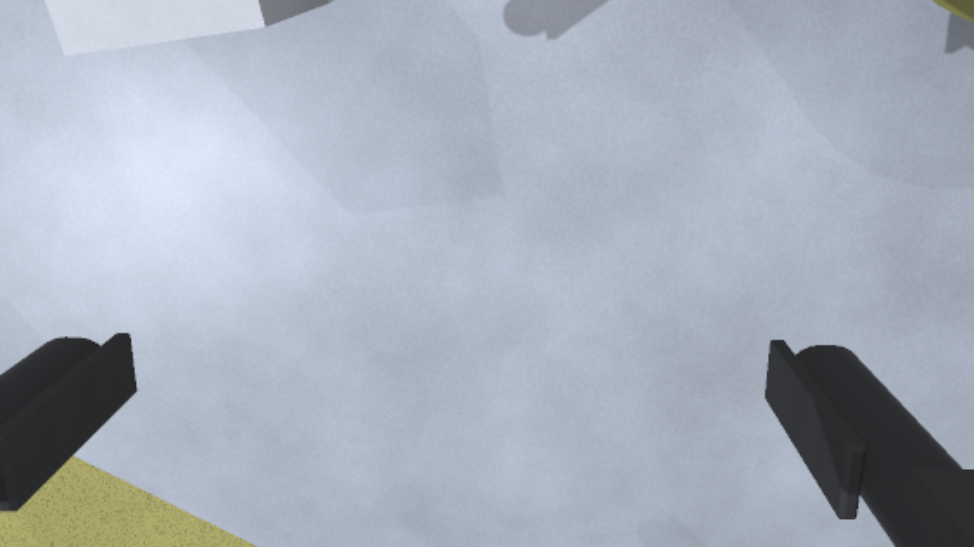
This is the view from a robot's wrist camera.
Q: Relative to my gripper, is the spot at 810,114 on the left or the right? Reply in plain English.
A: Horizontally, the spot at 810,114 is offset from the gripper to the right.
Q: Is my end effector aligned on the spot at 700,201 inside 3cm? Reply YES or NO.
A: NO
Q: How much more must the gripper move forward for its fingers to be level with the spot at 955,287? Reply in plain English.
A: In the gripper's forward direction, the gap from the tips to the spot at 955,287 measures 8.9cm.
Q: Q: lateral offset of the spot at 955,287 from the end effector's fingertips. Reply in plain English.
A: I need to move sideways to line up with the spot at 955,287, and the move is 12.8cm to the right.
